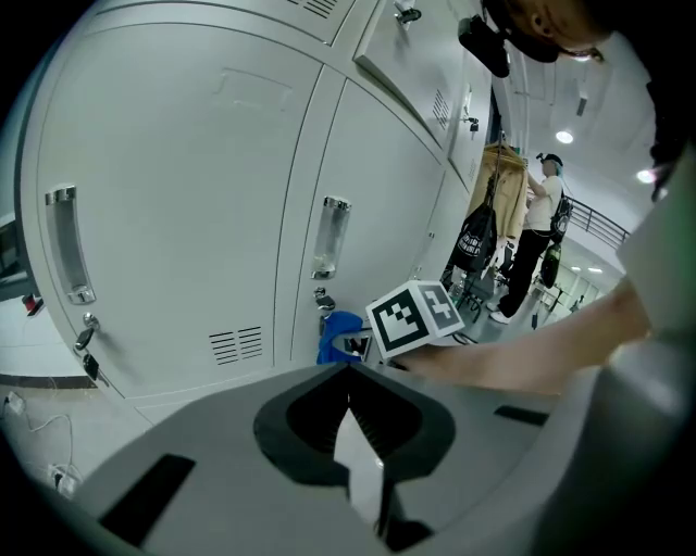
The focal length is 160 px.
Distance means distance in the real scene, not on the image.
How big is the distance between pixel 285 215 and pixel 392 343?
0.172 m

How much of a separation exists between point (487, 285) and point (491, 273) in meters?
0.171

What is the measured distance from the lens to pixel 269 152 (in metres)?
0.117

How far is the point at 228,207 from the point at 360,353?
0.740 feet

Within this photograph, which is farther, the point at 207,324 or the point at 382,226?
the point at 382,226

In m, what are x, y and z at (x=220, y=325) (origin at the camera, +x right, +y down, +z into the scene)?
(-0.147, 0.052, 0.159)

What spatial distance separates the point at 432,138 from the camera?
227 millimetres

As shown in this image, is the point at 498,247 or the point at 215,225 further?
the point at 498,247

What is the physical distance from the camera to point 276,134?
0.367ft

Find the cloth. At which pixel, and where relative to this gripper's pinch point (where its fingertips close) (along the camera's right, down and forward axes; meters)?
(340, 321), offset (-0.017, 0.015, 0.152)

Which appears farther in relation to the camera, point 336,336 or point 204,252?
point 336,336

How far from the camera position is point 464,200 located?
437 mm

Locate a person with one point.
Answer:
[534, 234]

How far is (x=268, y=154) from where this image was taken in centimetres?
11.8

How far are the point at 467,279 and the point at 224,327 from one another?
1428 mm

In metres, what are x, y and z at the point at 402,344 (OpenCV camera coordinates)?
(0.055, 0.064, 0.150)

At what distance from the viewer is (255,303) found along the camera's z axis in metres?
0.178

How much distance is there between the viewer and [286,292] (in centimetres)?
20.0

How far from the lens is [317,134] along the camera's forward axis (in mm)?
132
